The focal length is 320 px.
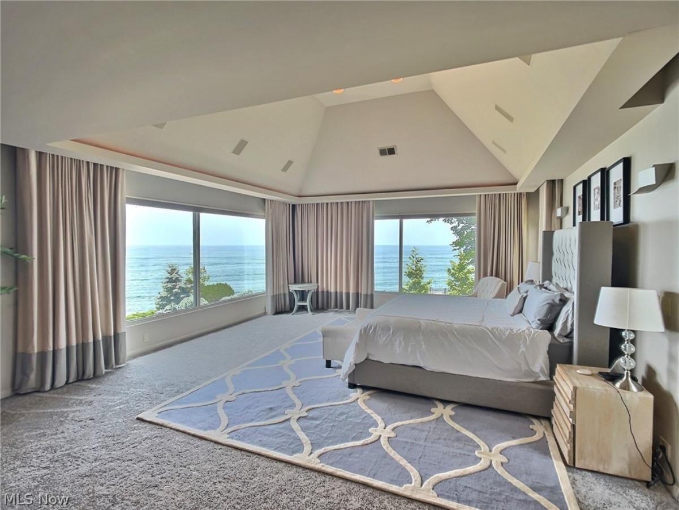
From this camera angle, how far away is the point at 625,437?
74.2 inches

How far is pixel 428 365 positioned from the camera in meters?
2.82

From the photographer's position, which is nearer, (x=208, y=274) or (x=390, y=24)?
(x=390, y=24)

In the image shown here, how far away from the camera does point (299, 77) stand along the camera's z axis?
1751mm

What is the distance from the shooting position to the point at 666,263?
1927 millimetres

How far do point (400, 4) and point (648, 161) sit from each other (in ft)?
6.80

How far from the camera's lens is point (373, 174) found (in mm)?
5891

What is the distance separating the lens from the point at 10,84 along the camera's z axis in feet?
5.65

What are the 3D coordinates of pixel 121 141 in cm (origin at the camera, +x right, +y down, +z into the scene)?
(-224, -116, 330)

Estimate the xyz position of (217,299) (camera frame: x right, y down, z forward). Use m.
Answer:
(-2.10, 0.76, 5.55)

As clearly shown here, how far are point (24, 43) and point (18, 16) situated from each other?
0.74 ft

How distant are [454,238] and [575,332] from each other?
12.8ft

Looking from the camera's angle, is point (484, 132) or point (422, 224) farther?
point (422, 224)

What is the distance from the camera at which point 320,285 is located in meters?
7.02

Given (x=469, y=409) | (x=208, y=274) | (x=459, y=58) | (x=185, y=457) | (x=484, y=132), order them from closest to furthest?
(x=459, y=58), (x=185, y=457), (x=469, y=409), (x=484, y=132), (x=208, y=274)

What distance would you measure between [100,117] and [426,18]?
219 centimetres

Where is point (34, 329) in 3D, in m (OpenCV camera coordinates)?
(-2.83, 0.69, 2.98)

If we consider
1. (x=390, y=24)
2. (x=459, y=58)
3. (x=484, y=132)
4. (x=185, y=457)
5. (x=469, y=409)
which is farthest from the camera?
(x=484, y=132)

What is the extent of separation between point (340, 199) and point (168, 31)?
5234 millimetres

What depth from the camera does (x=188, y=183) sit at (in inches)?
189

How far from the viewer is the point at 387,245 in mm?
6723

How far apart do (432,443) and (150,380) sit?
2.77 metres

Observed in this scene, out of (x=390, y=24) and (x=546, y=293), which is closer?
(x=390, y=24)
